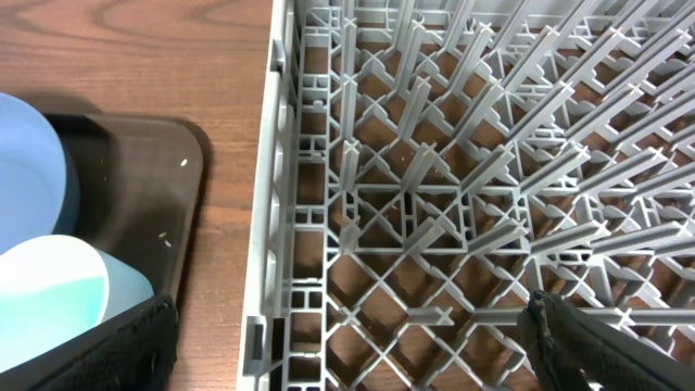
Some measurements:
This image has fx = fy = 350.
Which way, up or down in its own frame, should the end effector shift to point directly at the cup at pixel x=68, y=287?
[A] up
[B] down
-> B
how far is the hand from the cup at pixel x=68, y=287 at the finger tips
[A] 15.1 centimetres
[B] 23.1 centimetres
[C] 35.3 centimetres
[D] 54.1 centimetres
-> B
